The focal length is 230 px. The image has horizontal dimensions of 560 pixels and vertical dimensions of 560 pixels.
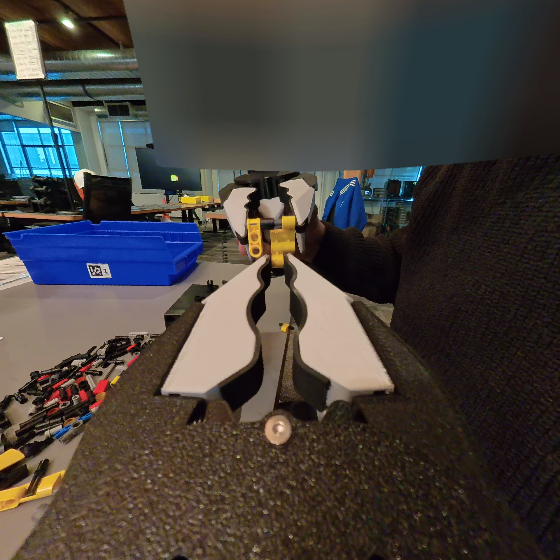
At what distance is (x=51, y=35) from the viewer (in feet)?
12.341

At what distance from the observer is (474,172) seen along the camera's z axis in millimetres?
185

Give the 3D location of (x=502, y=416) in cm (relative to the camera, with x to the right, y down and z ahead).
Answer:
(13.0, 8.0, 13.7)

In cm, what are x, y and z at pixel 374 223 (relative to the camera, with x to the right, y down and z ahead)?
(191.2, -115.3, 477.7)

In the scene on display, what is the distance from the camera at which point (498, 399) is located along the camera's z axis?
0.462 feet

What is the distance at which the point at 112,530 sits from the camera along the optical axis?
0.127 ft

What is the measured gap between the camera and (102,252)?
0.437m

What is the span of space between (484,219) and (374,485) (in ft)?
0.652

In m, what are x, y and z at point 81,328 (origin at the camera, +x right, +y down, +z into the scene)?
(-0.275, 0.067, 0.325)

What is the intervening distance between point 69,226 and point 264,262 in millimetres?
655

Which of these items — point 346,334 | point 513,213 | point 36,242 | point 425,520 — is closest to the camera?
point 425,520

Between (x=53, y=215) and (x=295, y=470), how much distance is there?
8.322 ft

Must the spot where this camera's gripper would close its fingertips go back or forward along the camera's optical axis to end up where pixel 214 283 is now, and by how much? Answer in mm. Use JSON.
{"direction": "forward", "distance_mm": 346}

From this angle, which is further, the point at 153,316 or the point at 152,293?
the point at 152,293

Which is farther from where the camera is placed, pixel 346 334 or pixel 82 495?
pixel 346 334

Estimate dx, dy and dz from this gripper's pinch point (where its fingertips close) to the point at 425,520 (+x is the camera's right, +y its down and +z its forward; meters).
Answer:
(0.025, 0.056, -0.113)

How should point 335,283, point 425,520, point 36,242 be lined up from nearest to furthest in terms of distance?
point 425,520, point 335,283, point 36,242

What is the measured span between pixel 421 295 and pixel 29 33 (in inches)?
108.44

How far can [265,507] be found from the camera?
4.1 centimetres

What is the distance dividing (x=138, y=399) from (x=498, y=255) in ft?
0.680

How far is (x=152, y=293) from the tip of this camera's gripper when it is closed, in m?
0.377

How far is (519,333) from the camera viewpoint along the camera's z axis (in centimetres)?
13.4

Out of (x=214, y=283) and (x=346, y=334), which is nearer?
(x=346, y=334)

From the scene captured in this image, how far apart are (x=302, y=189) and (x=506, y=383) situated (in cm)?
18.8

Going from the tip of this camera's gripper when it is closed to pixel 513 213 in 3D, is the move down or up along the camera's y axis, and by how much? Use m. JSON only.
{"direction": "up", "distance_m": 0.028}

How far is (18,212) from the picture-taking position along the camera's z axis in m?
1.894

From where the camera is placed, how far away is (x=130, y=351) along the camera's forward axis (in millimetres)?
277
